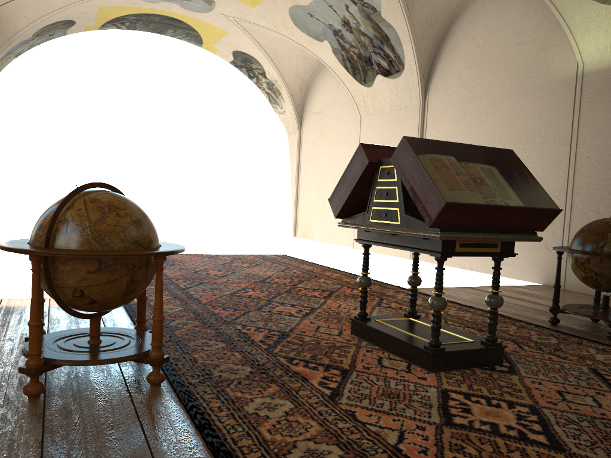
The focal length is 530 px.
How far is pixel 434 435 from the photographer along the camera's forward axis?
3151 millimetres

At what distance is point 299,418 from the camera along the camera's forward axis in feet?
10.8

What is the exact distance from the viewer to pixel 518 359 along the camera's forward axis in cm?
492

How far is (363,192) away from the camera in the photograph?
17.2ft

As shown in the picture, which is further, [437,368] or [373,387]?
[437,368]

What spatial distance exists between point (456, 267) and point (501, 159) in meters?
8.47

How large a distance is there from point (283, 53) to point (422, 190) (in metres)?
16.1

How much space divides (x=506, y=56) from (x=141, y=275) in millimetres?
10462

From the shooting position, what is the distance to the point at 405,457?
286 centimetres

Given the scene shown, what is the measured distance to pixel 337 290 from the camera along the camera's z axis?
27.5 ft

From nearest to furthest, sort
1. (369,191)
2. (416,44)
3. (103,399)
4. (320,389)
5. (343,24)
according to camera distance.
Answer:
(103,399) → (320,389) → (369,191) → (416,44) → (343,24)

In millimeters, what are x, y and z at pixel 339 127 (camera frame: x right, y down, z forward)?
(1168, -3870, 18325)

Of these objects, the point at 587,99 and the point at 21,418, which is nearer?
the point at 21,418

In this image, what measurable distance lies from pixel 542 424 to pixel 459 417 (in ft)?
1.72

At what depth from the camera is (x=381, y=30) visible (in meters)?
13.8

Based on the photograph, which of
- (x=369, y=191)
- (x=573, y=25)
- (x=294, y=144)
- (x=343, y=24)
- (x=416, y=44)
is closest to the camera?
(x=369, y=191)

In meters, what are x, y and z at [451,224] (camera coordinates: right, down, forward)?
(1.14, -0.12, 4.14)

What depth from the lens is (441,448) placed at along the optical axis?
298 cm

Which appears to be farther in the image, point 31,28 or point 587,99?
point 31,28

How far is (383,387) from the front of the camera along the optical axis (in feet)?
12.9

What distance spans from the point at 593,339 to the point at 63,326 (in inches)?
226

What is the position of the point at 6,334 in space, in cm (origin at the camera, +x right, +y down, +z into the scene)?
(-279, 89, 495)

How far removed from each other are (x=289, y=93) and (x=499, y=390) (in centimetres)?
1778
